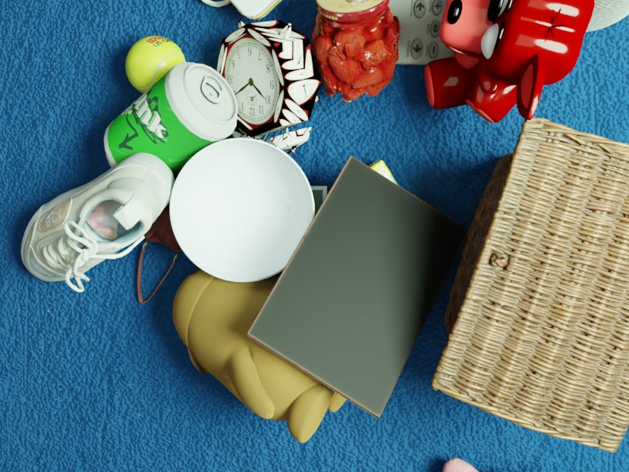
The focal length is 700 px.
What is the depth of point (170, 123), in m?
0.686
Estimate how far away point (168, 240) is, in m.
0.787
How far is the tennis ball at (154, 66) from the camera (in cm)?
75.9
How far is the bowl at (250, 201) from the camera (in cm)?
72.3
